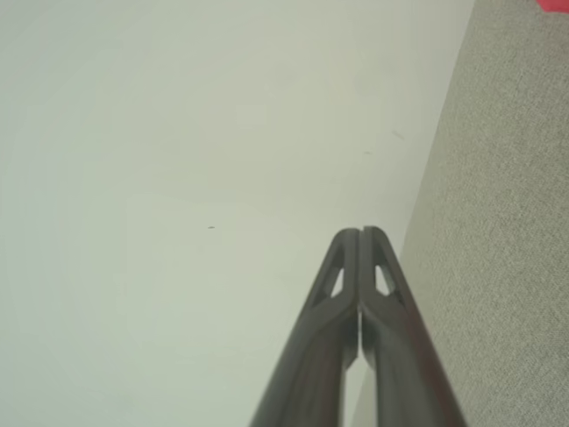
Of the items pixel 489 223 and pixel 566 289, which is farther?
pixel 489 223

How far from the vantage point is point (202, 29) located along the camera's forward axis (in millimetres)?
534

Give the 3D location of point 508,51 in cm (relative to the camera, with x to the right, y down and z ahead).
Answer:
(16.4, -12.1, 29.7)

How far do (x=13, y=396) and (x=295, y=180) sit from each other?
23.79 inches

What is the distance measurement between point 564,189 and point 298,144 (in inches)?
15.87

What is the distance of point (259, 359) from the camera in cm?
74.8

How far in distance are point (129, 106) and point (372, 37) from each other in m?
0.31

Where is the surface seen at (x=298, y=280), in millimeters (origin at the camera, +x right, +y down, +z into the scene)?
(23, 102, 668)

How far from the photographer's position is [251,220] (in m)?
0.64

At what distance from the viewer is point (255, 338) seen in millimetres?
730

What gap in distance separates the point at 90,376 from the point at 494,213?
75.0 cm

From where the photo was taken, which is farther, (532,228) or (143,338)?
(143,338)

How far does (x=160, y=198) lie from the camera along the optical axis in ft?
2.09

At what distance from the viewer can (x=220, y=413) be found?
816 mm

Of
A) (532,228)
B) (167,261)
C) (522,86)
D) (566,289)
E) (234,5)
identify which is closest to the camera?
(566,289)

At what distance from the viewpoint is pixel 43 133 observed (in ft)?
2.02

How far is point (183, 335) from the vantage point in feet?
2.43

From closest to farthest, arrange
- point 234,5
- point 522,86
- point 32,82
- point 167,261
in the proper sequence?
point 522,86, point 234,5, point 32,82, point 167,261

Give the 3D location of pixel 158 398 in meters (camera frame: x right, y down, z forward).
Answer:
(-0.217, 0.326, 0.807)

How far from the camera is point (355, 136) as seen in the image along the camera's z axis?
56.3 cm

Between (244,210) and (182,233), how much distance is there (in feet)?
0.32

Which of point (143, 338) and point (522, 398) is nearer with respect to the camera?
point (522, 398)

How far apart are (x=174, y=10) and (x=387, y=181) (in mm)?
324
